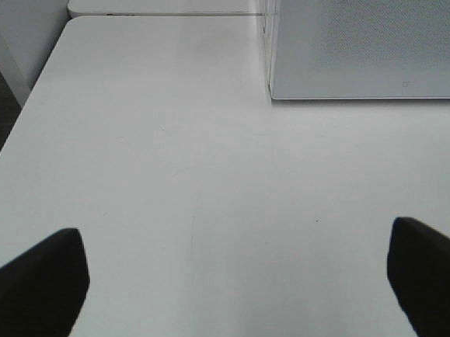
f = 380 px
How far to the left or right of where the gripper is pointing is the microwave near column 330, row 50? No need to be exact.
right 12 cm
Forward distance along the gripper's axis, fingertips to the microwave? No need to be exact.
around 39 cm
